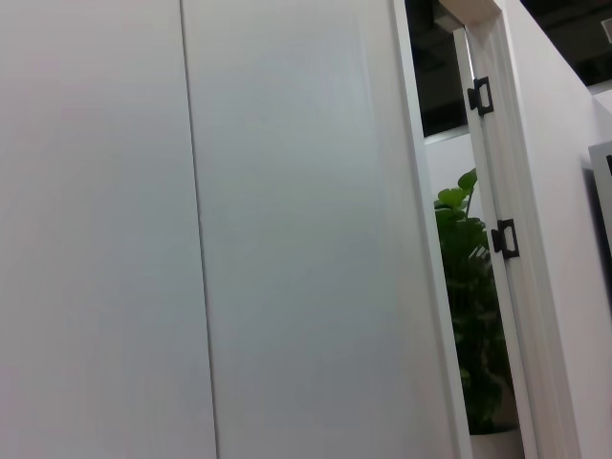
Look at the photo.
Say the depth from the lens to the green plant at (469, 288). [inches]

In this image, the depth of the green plant at (469, 288) is roughly 111.1 inches.

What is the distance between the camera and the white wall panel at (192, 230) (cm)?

The depth of the white wall panel at (192, 230) is 56.5 centimetres.

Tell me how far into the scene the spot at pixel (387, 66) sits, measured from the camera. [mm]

In camera coordinates, the spot at pixel (387, 66) has a depth of 1044 millimetres.

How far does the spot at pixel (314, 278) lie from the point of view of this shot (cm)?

Seen from the camera, the spot at pixel (314, 278) lies at a depth of 73.9 centimetres.

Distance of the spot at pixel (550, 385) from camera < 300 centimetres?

yes

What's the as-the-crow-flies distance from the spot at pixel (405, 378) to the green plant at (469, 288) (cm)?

A straight line from the spot at pixel (405, 378) to the green plant at (469, 288) would be 198.8 centimetres long.

